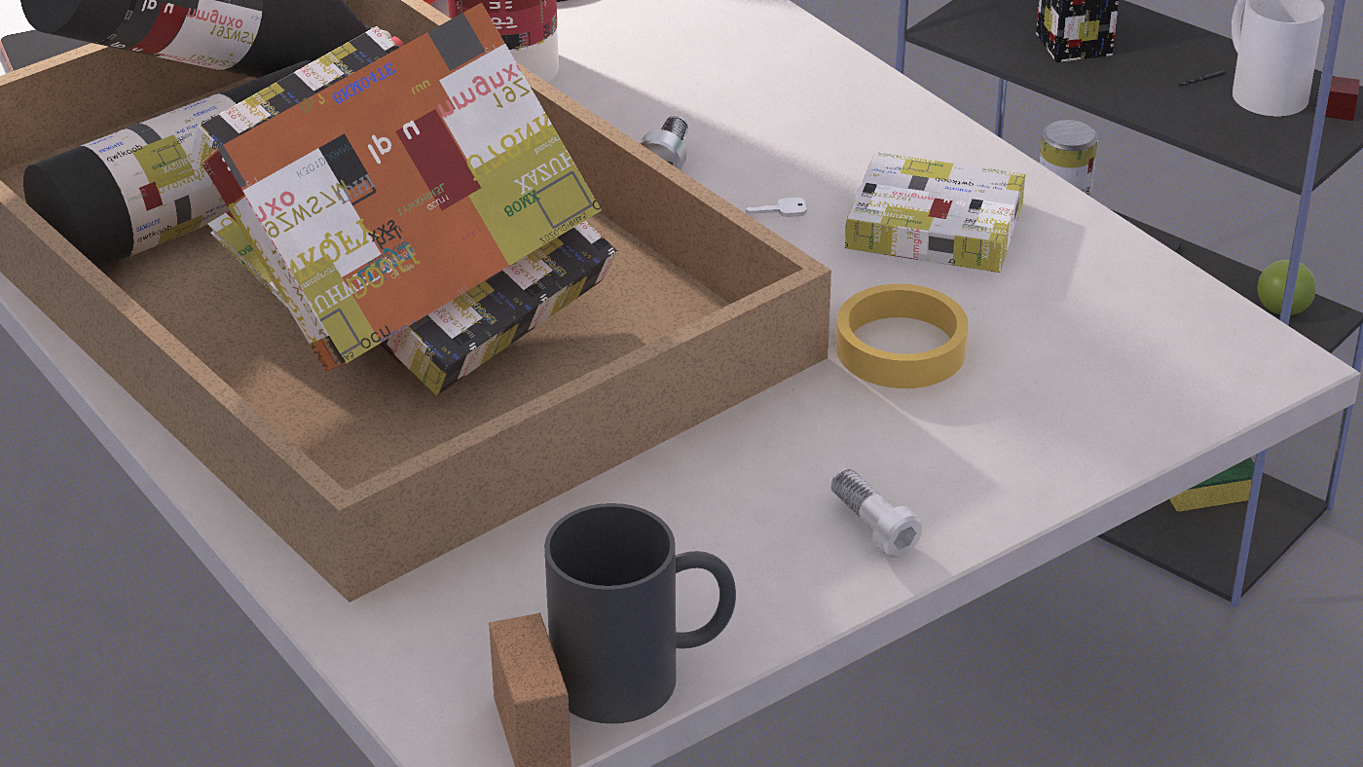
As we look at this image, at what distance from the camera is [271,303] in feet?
6.01

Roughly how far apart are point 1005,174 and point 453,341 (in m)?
0.47

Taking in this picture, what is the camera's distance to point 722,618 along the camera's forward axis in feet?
4.94

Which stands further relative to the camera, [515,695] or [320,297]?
[320,297]

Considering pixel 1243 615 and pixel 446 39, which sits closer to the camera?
pixel 446 39

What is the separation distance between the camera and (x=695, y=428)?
5.641ft

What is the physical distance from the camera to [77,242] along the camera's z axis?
5.956 ft

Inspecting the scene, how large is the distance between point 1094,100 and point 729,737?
0.81 m

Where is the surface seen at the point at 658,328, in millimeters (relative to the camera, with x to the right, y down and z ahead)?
(-16, -39, 1806)

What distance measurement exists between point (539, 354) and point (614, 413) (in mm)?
139

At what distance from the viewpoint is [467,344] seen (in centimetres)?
170.2

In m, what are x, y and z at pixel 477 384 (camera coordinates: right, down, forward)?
(-0.141, 0.001, 1.754)

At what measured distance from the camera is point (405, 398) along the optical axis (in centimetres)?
174.2

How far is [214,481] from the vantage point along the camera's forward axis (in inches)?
66.02

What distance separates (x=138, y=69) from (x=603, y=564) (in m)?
0.72

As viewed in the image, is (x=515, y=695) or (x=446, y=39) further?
(x=446, y=39)

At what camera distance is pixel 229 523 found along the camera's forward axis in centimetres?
164.3
